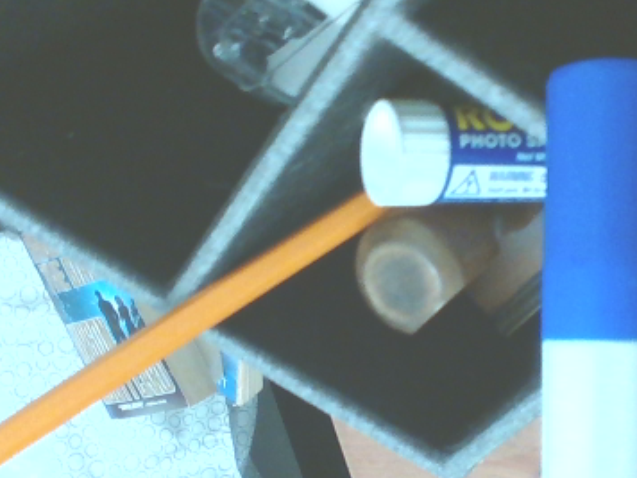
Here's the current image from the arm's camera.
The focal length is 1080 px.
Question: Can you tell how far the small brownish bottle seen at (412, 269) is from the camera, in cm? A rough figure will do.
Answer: about 22 centimetres

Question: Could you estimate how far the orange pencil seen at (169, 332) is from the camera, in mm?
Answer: about 223 millimetres

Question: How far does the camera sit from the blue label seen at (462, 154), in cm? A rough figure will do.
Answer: about 20 centimetres

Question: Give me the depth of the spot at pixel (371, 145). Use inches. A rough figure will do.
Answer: about 8 inches

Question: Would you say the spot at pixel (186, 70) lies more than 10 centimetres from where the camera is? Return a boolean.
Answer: true

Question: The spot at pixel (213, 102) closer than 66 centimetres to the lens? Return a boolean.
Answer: true

